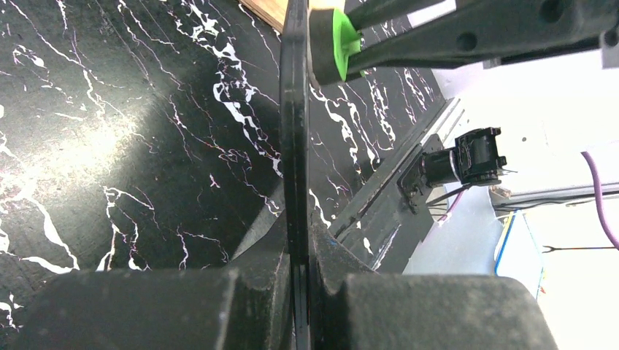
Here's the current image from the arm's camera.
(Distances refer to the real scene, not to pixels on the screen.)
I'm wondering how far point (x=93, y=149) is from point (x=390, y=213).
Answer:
0.406 meters
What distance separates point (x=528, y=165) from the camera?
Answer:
0.435 meters
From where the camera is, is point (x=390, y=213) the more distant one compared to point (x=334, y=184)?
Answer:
yes
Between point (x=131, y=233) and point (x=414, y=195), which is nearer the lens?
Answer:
point (x=131, y=233)
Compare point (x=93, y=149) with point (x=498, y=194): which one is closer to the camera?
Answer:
point (x=93, y=149)
